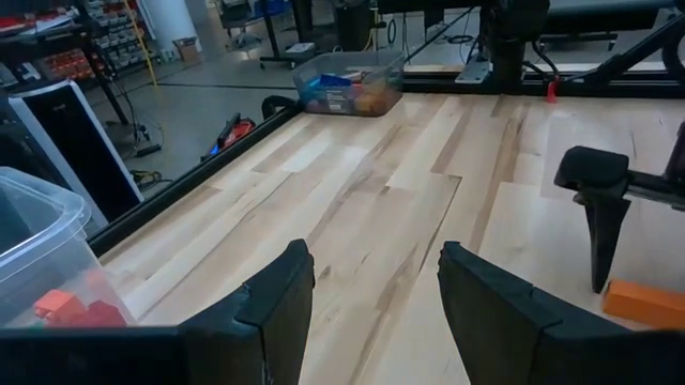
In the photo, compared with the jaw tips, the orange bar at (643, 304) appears lower.
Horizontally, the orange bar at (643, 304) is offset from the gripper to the right.
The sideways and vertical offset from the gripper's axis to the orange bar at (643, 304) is 19.9 centimeters right and 9.9 centimeters down.
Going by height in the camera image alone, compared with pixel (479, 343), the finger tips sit higher.
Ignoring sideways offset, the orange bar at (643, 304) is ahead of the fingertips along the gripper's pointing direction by 10.5 centimeters.
